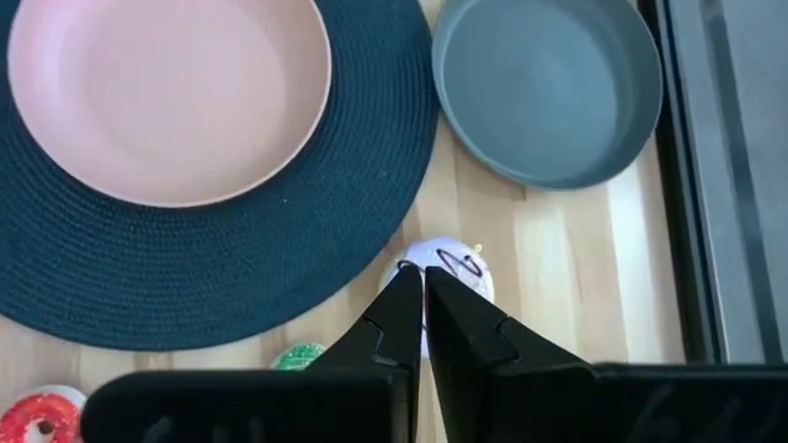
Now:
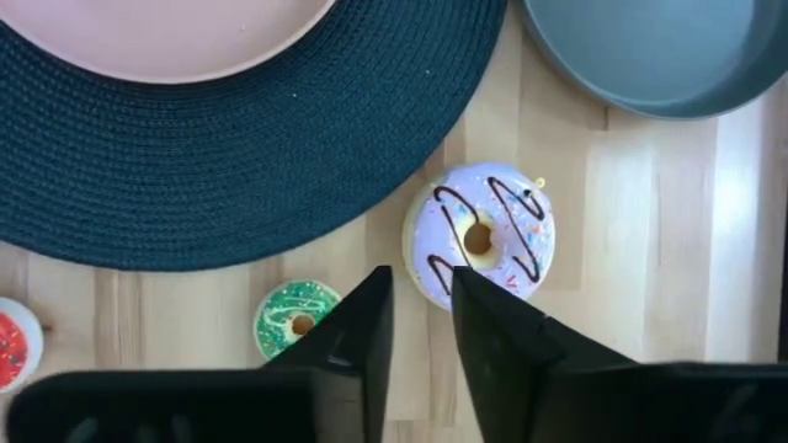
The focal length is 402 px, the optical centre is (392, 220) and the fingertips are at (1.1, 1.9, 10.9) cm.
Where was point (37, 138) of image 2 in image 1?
[87, 254]
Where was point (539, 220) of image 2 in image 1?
[479, 277]
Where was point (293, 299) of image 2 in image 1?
[297, 359]
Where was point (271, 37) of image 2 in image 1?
[267, 163]
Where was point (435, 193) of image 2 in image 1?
[398, 266]
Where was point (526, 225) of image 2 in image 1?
[469, 282]
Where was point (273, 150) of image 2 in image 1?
[272, 244]
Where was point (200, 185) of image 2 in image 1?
[216, 277]
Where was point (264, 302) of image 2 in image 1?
[274, 364]
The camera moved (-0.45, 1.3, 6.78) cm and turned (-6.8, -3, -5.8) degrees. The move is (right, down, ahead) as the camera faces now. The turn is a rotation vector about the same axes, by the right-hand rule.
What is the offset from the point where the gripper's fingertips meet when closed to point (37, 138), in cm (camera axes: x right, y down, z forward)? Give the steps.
In image 1: (87, 254)
Lens distortion: small
Without the rotation = (87, 254) rotated by (6.8, 3, 5.8) degrees = (119, 177)
Disparity in x = 119 - 37 = 82 px
Pixels from centre = 119 - 392 = -273 px
Depth = (focal length * move right - pixels from centre * move ahead) / disparity = (402 * (-0.45) - (-273) * 6.78) / 82 = (-180.9 - (-1850.94)) / 82 = 1670.04 / 82 = 20.4 cm
Right of the camera: about -18.3 cm
Down from the camera: about -4.2 cm
From the fingertips = (right, down, depth) - fingertips = (-18.3, -4.2, 20.4) - (1.1, 1.9, 10.9) = (-19.4, -6.1, 9.5) cm
Is that point where the fingertips would close? no
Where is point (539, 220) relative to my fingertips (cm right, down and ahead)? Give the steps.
In image 1: (479, 277)
Lens distortion: small
Without the rotation = (479, 277) rotated by (6.8, 3, 5.8) degrees = (496, 239)
Disparity in x = 496 - 539 = -43 px
Pixels from centre = 496 - 392 = 104 px
Depth = (focal length * move right - pixels from centre * move ahead) / disparity = (402 * (-0.45) - 104 * 6.78) / (-43) = (-180.9 - 705.12) / (-43) = -886.02 / (-43) = 20.6 cm
Right of the camera = (x - centre x) * depth / focal length = (539 - 392) * 20.6 / 402 = 7.5 cm
Down from the camera = (y - centre y) * depth / focal length = (220 - 220) * 20.6 / 402 = 0.0 cm
From the fingertips = (right, down, depth) - fingertips = (7.5, 0.0, 20.6) - (1.1, 1.9, 10.9) = (6.4, -1.9, 9.7) cm
Is that point where the fingertips would close? no
